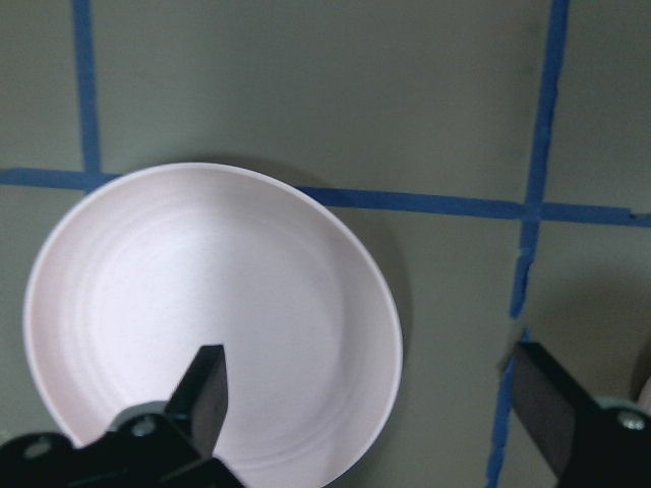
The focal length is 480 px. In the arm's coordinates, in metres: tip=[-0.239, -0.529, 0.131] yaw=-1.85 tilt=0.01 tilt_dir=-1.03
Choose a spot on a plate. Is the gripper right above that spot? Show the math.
Plate: pixel (181, 256)
Going straight down, the gripper lands at: (358, 282)
Offset right in the picture ≈ -0.096 m
Offset up in the picture ≈ 0.012 m
Picture right, in the arm's axes = (cos(yaw), sin(yaw)) = (cos(-1.85), sin(-1.85)) = (-0.276, -0.961)
Picture up, in the arm's axes = (-sin(yaw), cos(yaw)) = (0.961, -0.276)
Move = offset right × picture right + offset up × picture up = -0.096 × (-0.276, -0.961) + 0.012 × (0.961, -0.276) = (0.038, 0.089) m
Target = tip + move = (-0.239, -0.529) + (0.038, 0.089) = (-0.201, -0.440) m
Length of the move = √(0.038² + 0.089²) = 0.097 m
Lined up (within 0.02 m)? 0.097 ≥ 0.02, so no
